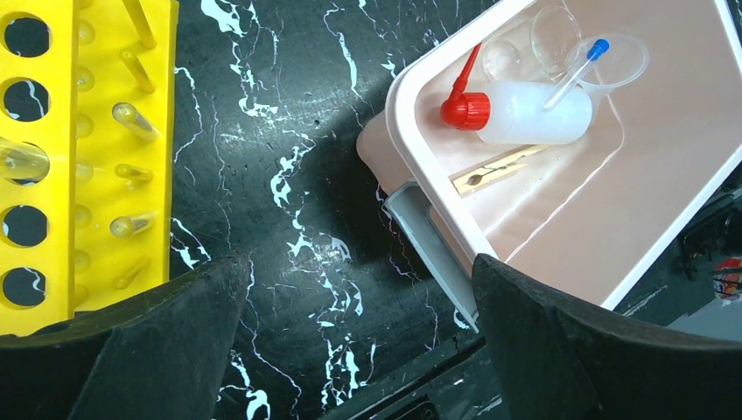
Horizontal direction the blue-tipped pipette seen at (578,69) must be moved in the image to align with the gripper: left.
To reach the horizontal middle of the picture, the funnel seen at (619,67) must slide left.
